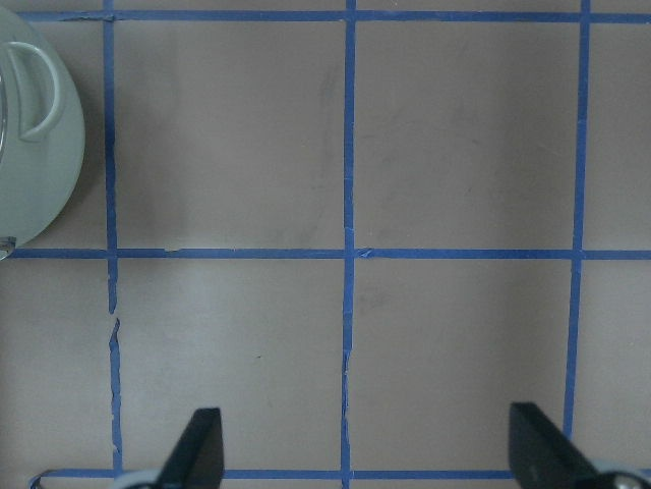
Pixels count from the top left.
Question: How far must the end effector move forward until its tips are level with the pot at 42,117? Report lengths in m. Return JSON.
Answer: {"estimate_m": 0.22}

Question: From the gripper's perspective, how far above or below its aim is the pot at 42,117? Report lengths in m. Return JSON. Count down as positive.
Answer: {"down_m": -0.14}

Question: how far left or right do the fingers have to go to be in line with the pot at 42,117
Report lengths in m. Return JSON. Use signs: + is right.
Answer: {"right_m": -0.24}

